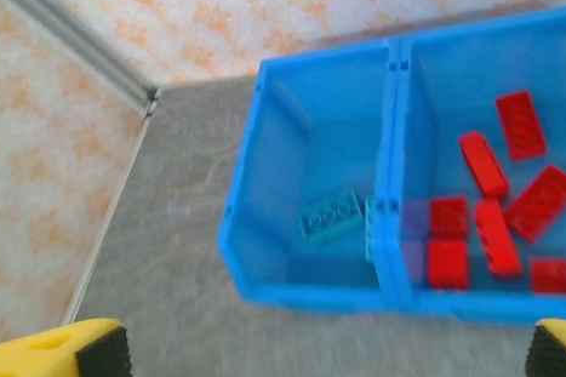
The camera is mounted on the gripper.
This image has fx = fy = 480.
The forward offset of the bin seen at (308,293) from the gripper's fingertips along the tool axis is 25 centimetres.
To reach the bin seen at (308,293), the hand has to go left.
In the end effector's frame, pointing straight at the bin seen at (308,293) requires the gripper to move down.
